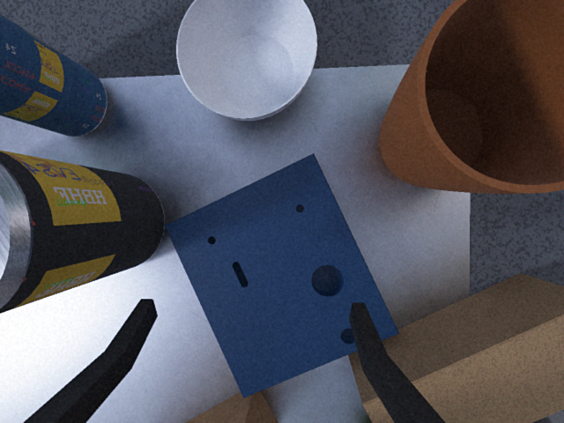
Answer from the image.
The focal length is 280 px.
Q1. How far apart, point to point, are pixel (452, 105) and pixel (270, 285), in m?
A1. 0.174

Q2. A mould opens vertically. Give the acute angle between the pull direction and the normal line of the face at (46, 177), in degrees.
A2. 90

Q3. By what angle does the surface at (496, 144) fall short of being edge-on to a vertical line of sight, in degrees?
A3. 7

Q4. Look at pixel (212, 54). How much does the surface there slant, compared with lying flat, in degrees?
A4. 55

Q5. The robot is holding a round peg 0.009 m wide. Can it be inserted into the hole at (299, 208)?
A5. no

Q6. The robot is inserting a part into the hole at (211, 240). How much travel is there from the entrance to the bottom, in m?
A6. 0.007

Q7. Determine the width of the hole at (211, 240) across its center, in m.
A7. 0.006

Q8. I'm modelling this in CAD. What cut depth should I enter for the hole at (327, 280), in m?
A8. 0.012

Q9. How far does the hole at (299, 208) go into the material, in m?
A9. 0.006

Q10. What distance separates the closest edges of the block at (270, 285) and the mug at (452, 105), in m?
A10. 0.042

